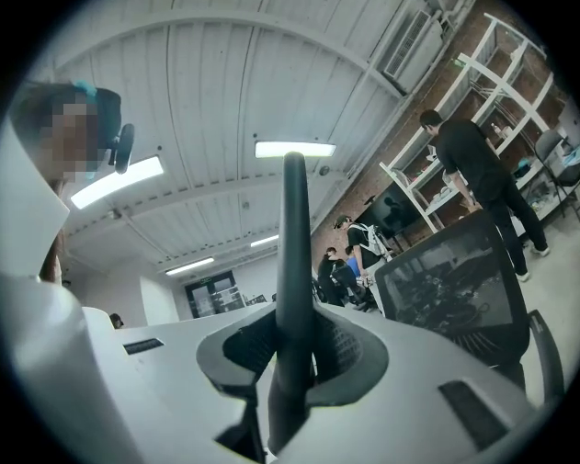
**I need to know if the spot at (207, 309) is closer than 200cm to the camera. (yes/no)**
no

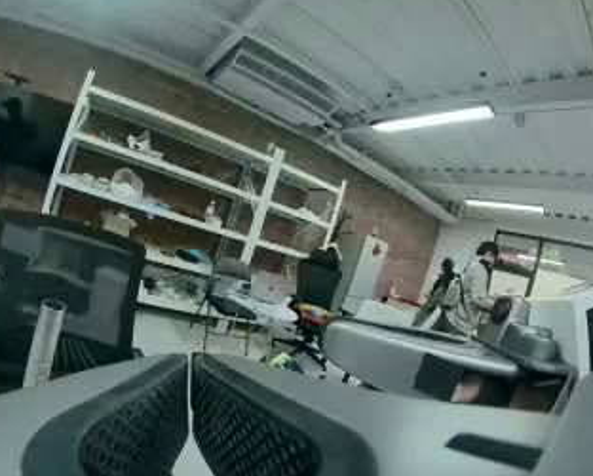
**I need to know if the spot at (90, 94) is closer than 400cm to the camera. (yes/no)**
yes

